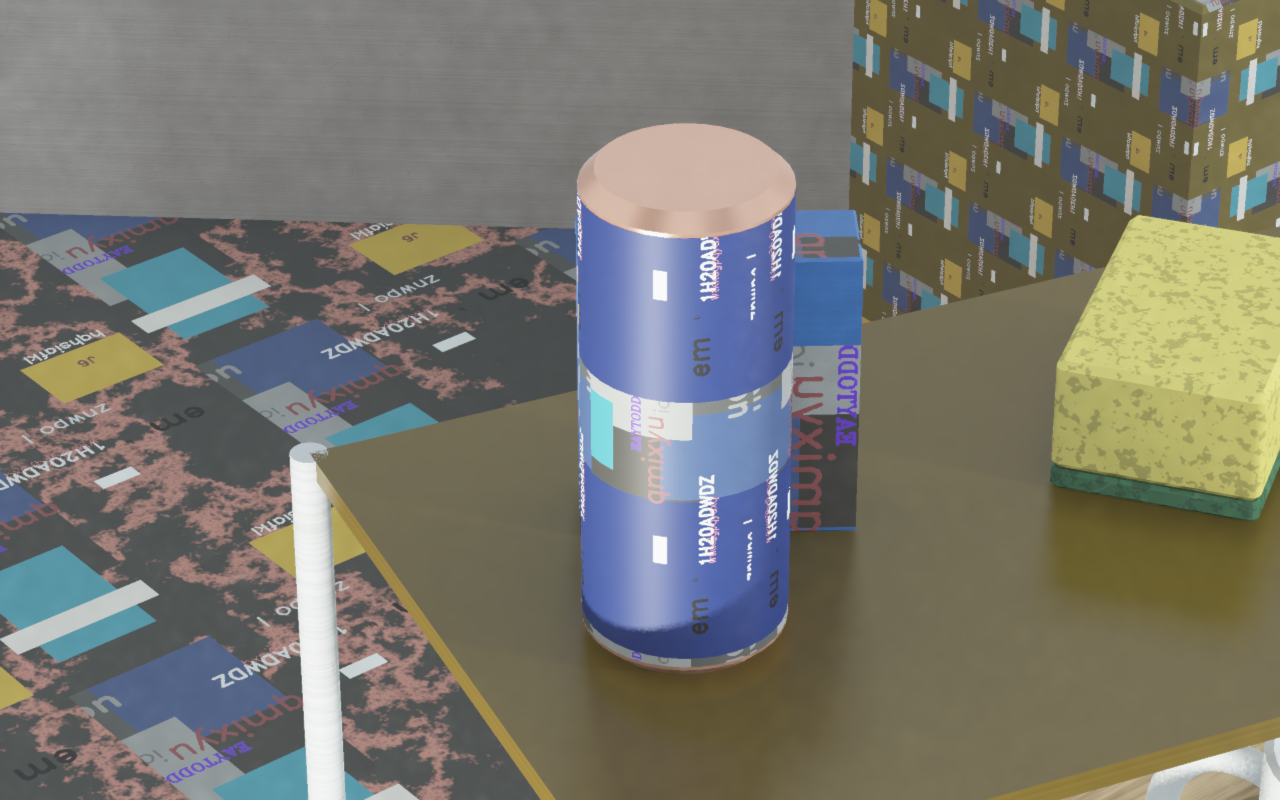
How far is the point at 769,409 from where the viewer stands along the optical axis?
3.335ft

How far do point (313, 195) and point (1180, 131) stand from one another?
4.497 ft

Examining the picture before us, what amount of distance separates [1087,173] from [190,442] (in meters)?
1.066

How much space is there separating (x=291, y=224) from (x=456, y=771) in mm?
910

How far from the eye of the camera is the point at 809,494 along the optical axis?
1100mm

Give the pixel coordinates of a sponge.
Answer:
(1175, 373)

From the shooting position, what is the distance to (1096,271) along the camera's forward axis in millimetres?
1226

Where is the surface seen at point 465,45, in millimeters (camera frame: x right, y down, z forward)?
(-165, -336, 3924)

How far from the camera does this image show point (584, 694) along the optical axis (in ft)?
3.425

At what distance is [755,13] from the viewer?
153.06 inches

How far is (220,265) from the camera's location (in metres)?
3.961

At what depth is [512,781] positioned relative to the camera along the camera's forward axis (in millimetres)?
3260

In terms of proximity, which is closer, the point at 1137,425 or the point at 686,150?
the point at 686,150

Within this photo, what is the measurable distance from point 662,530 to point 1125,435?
152mm

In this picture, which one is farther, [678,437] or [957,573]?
[957,573]

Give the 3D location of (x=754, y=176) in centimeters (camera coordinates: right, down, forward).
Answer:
(2.8, -5.4, 99.6)

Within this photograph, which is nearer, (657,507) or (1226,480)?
(657,507)

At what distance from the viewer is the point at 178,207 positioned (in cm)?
403.6
